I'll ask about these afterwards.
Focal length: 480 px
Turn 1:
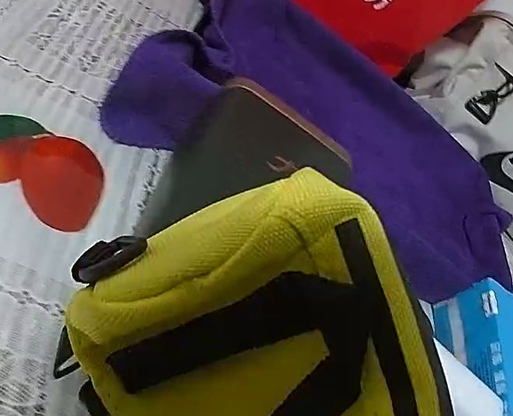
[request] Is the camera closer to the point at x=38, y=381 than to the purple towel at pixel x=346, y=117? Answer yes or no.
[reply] Yes
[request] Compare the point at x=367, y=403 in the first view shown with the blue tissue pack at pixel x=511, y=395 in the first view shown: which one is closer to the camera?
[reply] The point at x=367, y=403 in the first view shown
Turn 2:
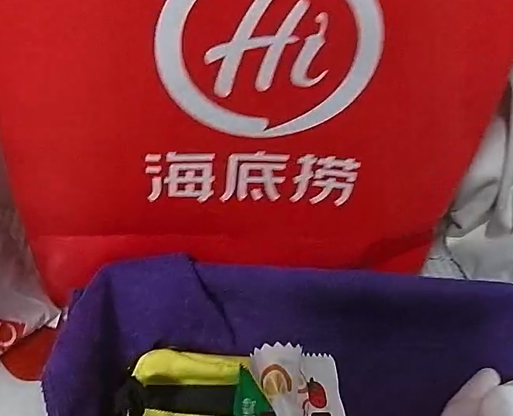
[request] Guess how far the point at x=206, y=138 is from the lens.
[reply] Approx. 199 mm
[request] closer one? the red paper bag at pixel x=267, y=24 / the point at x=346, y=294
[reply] The red paper bag at pixel x=267, y=24
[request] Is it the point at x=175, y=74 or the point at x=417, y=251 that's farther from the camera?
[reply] The point at x=417, y=251
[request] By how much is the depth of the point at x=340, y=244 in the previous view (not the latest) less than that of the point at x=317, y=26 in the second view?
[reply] 86 mm
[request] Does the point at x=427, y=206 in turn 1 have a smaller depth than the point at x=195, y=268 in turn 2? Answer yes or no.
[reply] No
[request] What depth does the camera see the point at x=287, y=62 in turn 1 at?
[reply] Approx. 389 mm
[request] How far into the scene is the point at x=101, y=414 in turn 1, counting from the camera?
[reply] Approx. 96 mm
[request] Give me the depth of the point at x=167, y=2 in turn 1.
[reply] Approx. 347 mm
